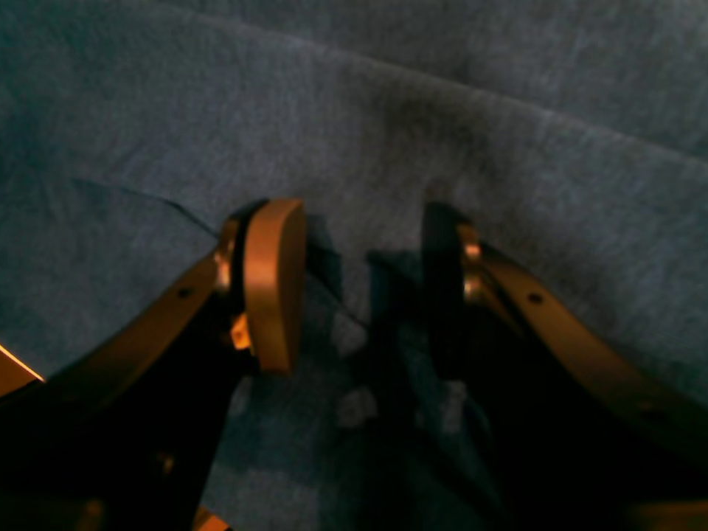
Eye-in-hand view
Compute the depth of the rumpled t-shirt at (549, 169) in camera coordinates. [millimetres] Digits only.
109
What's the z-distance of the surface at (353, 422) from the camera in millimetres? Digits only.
143
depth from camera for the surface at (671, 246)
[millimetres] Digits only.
105
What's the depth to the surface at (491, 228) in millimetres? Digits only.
108
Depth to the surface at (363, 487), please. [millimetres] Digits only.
143
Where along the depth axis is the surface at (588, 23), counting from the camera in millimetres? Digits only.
103
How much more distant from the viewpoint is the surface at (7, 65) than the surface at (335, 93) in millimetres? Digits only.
46
